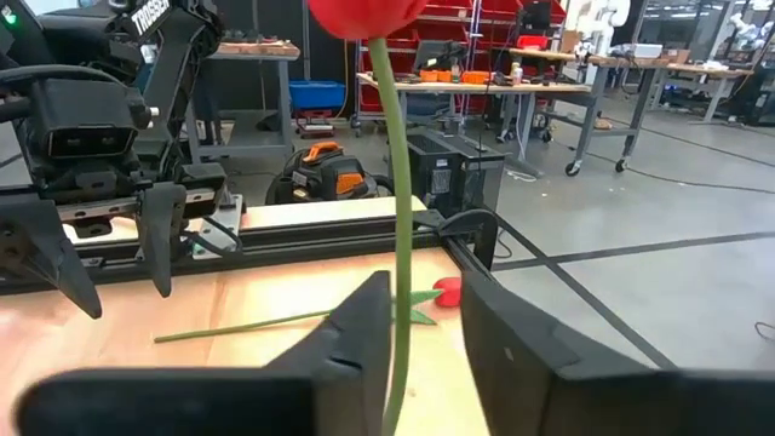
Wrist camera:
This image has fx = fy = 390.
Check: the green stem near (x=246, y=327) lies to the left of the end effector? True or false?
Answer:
true
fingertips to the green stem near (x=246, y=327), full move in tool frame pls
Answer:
0.154m left / 0.181m down / 0.230m forward
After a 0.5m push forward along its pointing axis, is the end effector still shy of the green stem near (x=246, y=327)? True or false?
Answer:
false
